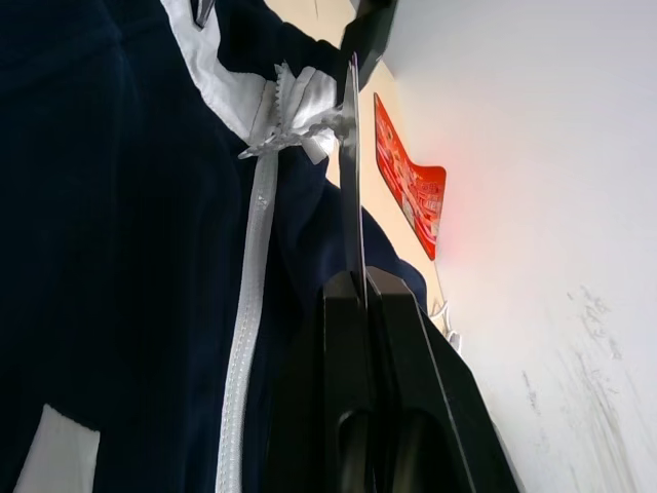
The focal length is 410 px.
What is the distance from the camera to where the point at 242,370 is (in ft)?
0.49

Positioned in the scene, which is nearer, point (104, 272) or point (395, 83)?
point (104, 272)

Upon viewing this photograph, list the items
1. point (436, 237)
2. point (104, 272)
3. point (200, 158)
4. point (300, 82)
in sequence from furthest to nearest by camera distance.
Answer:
point (436, 237), point (300, 82), point (200, 158), point (104, 272)

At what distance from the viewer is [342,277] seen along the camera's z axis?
84 mm

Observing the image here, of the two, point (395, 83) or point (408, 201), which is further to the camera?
point (395, 83)

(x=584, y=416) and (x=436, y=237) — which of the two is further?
(x=436, y=237)

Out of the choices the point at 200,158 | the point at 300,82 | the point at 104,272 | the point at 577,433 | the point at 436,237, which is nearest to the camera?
the point at 104,272

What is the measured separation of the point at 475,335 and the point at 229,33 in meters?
0.62

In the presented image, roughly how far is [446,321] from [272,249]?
55.0 centimetres

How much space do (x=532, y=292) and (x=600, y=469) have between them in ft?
0.87

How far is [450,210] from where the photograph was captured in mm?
764

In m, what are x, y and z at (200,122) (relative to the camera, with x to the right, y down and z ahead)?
(-0.055, -0.054, 0.177)

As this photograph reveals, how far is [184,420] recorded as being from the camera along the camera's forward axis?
0.381 ft

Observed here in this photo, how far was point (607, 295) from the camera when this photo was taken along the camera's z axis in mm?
619

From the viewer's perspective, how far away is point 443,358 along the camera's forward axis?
0.07 meters

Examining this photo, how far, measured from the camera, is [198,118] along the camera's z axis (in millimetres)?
177

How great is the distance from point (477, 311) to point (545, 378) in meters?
0.14

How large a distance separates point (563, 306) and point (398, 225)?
30.9 centimetres

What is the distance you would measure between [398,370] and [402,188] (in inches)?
24.57

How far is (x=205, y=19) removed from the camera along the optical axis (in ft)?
0.66

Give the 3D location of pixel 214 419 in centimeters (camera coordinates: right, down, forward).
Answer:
(-3.6, 5.6, 12.9)

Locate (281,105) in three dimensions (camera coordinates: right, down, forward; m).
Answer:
(-0.022, -0.070, 0.200)

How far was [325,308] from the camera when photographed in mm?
72
